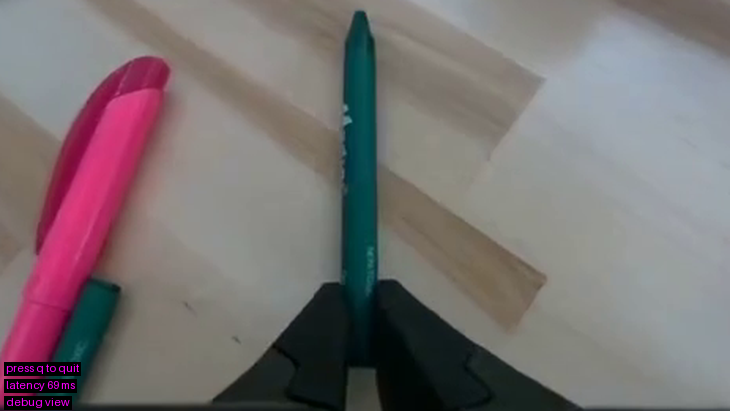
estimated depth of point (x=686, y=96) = 4.7 inches
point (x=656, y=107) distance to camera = 4.6 inches
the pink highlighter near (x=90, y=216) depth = 3.9 inches
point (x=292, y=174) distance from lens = 4.3 inches
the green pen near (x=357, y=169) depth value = 4.1 inches
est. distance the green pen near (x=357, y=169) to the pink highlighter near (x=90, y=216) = 2.2 inches
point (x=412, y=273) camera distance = 4.1 inches
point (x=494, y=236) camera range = 4.2 inches
